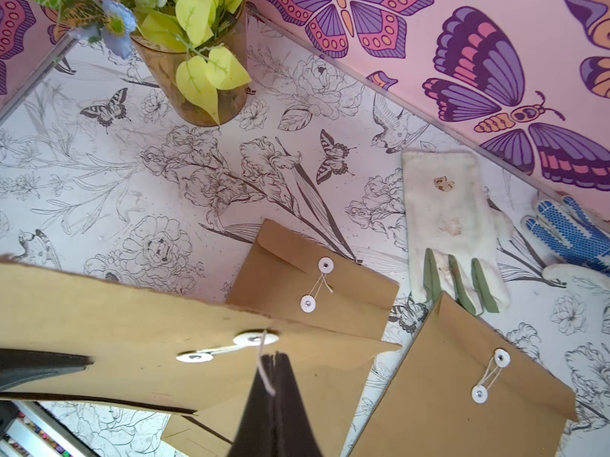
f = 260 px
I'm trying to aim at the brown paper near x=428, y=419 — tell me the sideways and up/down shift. right: 22.7 centimetres, down: 32.3 centimetres
